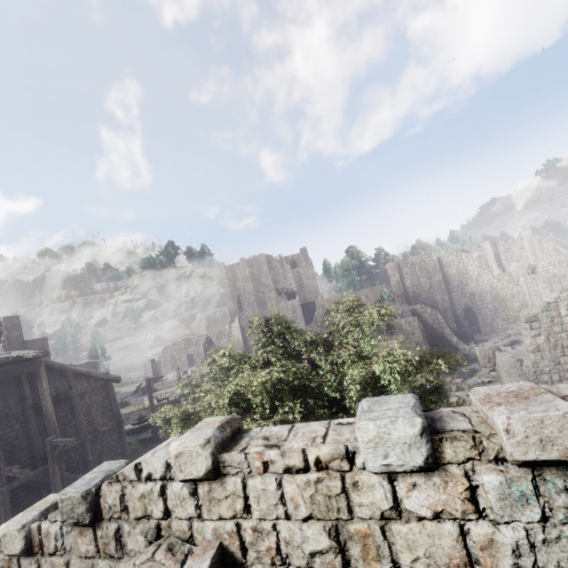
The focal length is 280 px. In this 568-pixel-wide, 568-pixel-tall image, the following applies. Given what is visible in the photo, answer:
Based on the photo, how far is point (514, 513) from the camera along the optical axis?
2.37 meters

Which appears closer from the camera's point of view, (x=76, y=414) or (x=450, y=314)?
(x=76, y=414)

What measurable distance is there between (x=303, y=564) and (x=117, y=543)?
2584 millimetres

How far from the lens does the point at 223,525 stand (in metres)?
3.25

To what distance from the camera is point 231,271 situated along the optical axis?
64.0m

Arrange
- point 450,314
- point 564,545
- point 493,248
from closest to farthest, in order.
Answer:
point 564,545
point 450,314
point 493,248

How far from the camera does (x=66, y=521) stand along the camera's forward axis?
13.0ft

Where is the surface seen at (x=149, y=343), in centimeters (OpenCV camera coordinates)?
(-3574, 1593, 7550)

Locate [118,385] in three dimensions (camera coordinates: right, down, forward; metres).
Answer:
(-28.83, 17.70, 49.47)

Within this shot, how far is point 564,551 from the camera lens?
7.39ft

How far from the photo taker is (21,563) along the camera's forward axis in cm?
435

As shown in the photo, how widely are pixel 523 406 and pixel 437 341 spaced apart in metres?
30.4

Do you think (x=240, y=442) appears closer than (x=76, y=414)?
Yes

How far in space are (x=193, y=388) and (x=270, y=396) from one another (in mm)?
6149

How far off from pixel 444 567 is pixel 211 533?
242 centimetres

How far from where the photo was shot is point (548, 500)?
229 cm

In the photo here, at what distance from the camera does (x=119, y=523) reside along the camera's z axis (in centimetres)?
375

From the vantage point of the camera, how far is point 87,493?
12.7 feet

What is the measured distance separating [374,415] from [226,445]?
1.86m

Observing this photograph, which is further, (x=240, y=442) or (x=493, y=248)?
(x=493, y=248)

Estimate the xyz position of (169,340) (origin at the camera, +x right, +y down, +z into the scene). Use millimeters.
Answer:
(-31221, 15429, 77750)

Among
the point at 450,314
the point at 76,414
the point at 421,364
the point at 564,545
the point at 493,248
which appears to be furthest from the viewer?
the point at 493,248

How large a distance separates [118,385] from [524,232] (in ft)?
228
